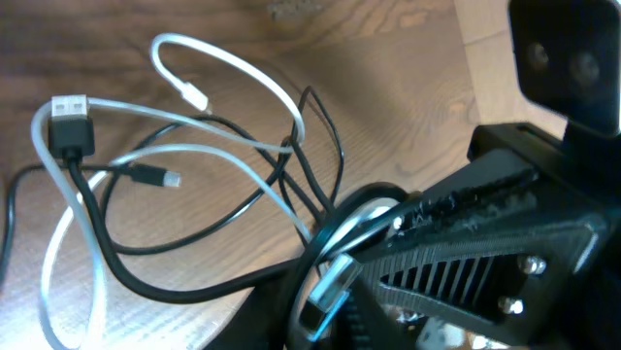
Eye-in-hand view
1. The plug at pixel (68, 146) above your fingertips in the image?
Yes
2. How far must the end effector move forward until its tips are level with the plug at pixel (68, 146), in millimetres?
Roughly 49 mm
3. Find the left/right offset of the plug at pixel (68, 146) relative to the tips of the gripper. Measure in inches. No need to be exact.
Left 4 in
